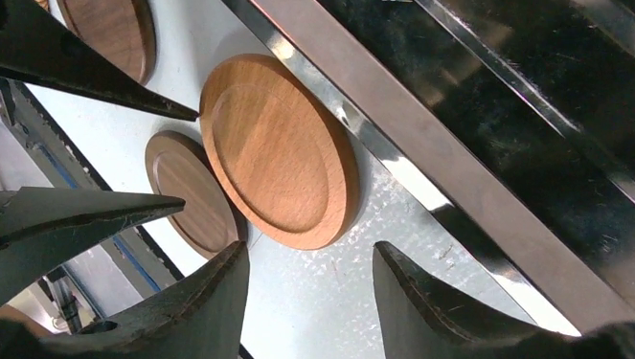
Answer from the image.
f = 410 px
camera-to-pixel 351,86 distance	5.1 in
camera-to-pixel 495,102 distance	4.4 in
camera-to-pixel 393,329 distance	4.4 in
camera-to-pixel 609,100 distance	3.8 in
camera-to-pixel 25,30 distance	4.1 in
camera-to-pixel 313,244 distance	7.3 in
